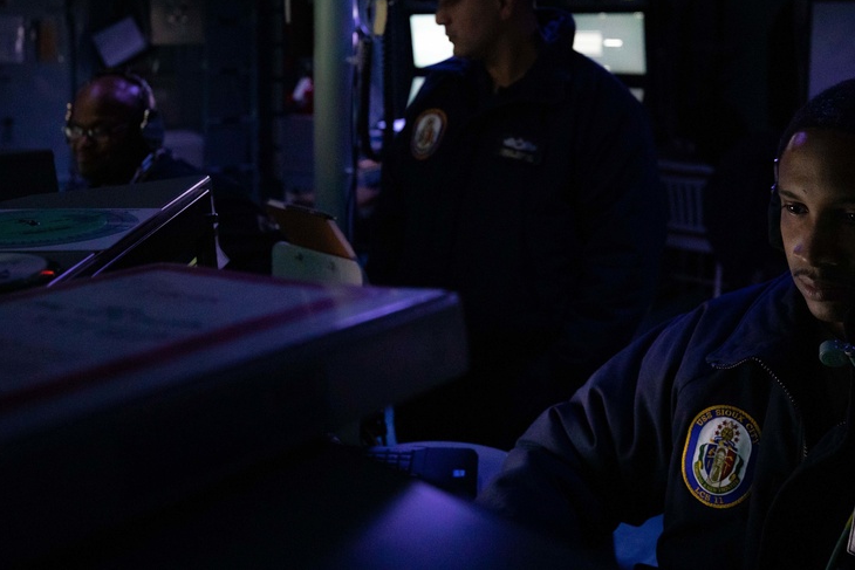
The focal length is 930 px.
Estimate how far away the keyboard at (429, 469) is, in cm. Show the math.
Endpoints: (368, 455), (478, 460)
True size ~ 13.3 cm
Size in pixels = sqrt((478 - 368)**2 + (460 - 455)**2) = 110 px
Distance = focal length * true size / size in pixels = 930 * 13.3 / 110 = 112.4 cm
